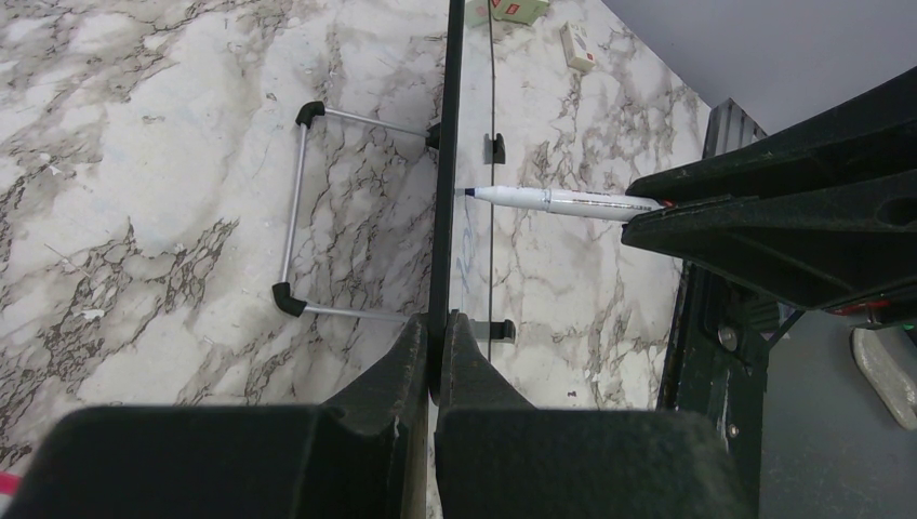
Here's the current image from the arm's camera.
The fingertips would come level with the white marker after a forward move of 50 millimetres.
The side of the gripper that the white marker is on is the right.
